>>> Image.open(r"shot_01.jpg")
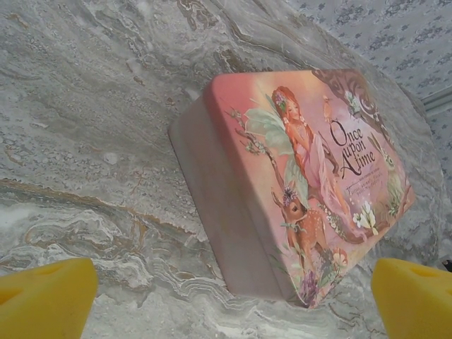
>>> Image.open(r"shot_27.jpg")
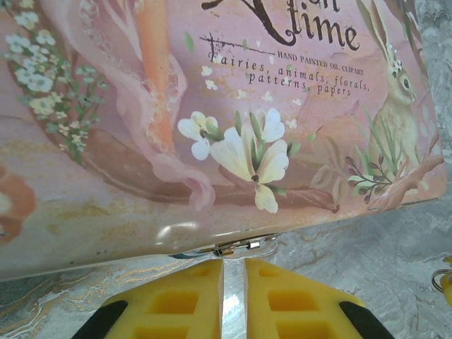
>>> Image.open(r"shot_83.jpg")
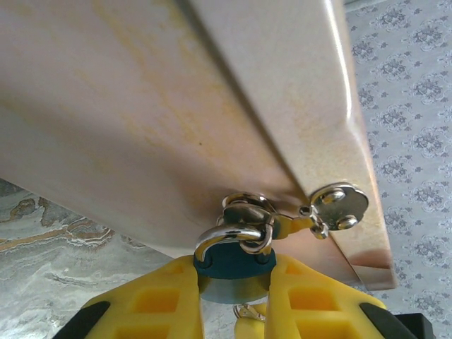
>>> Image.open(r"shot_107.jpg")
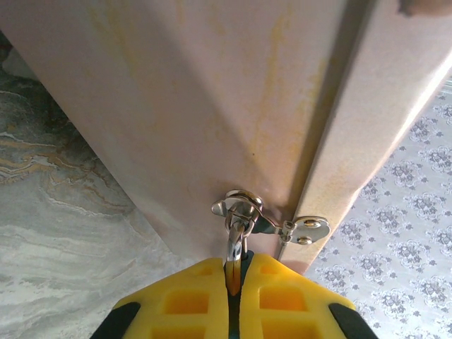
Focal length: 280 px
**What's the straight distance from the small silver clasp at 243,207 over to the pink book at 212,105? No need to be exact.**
about 3 cm

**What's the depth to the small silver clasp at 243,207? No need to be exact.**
about 8 cm

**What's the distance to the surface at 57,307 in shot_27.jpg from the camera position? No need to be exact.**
about 12 cm

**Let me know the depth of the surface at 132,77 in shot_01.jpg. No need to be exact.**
about 26 cm

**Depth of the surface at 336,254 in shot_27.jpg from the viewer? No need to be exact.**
about 21 cm

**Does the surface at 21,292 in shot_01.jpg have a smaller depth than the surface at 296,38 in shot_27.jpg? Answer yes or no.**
yes

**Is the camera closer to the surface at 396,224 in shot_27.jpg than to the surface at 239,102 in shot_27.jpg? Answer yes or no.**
no

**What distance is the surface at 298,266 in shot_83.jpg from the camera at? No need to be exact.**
about 8 cm

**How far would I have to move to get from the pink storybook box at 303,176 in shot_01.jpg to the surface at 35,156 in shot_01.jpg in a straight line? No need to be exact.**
about 20 cm

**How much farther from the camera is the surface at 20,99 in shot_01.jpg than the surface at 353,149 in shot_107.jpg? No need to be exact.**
14 cm

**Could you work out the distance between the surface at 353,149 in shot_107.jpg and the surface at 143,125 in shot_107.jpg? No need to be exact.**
about 6 cm

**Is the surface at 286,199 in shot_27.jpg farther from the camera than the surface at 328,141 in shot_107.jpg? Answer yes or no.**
yes

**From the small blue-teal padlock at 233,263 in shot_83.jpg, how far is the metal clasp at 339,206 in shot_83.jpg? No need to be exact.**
about 3 cm

